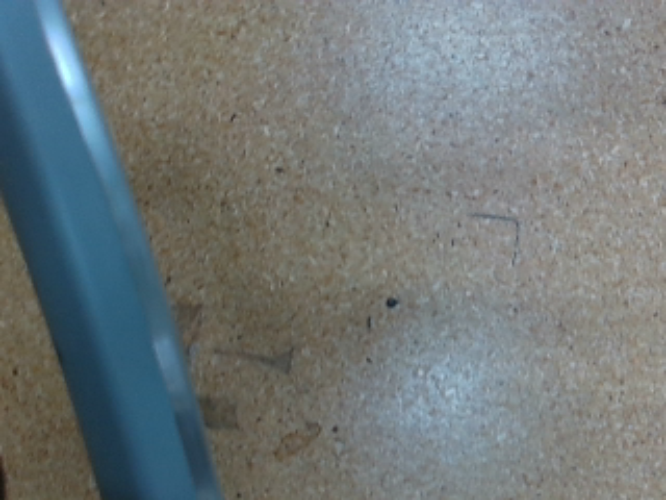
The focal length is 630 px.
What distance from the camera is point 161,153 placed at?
220mm

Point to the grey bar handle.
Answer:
(105, 271)

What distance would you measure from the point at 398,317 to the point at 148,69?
0.395ft

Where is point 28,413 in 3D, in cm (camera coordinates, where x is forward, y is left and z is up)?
(23.4, 11.5, -6.0)

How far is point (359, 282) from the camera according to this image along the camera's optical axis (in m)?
0.221

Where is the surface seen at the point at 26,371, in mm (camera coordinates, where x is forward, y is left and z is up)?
(232, 115, -44)

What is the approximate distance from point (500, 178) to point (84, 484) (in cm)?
18.6

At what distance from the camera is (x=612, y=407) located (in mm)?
220

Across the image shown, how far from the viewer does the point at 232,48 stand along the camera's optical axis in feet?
0.706

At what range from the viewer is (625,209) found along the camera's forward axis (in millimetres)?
212

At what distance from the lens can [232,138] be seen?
219 millimetres

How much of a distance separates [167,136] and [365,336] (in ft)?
0.319

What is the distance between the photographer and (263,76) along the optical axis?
21.6 centimetres

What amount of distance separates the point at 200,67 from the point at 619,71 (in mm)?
138

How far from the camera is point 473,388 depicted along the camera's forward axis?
0.222 meters
